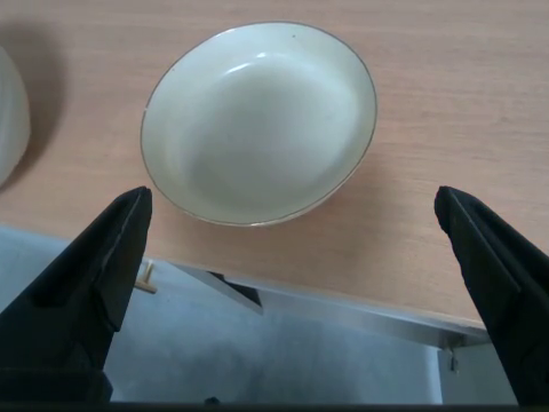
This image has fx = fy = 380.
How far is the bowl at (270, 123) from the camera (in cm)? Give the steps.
Actual size ≈ 13.7 cm
Opposite edges: (142, 123), (374, 123)
Size in pixels = 374 − 142 = 232 px
Depth = focal length × actual size ÷ size in pixels = 380 × 13.7 ÷ 232 = 22.4 cm
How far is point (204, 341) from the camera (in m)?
0.962
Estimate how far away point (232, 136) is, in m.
0.224
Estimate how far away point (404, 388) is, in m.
0.828
